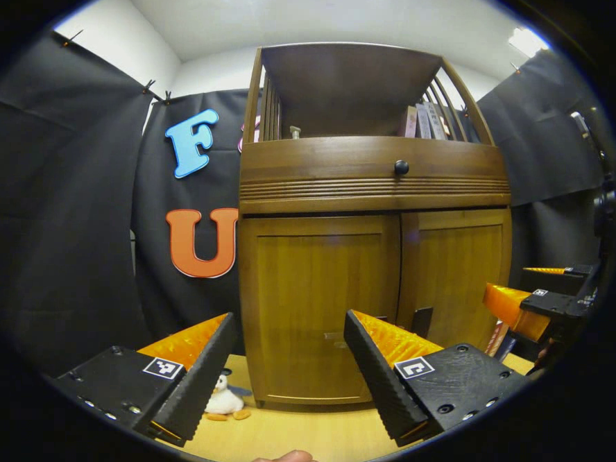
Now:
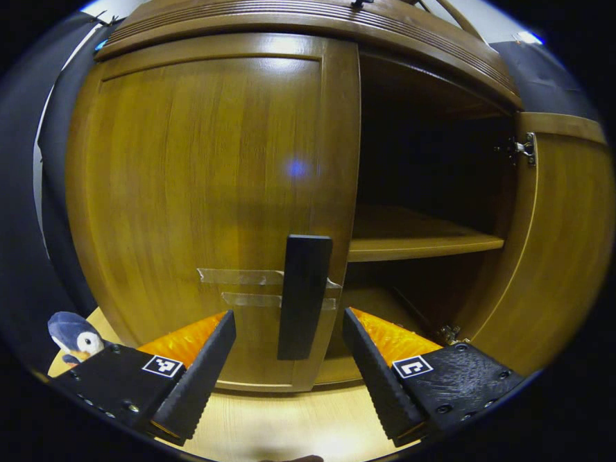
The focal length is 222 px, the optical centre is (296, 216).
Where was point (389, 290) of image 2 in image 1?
hidden
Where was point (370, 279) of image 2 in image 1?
hidden
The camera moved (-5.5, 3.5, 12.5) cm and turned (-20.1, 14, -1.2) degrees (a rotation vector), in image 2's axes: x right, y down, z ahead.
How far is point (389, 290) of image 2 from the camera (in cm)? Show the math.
In image 1: hidden, so can't triangulate
Depth ≈ 52.5 cm
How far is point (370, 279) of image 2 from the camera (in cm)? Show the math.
In image 1: hidden, so can't triangulate
Depth ≈ 56.9 cm
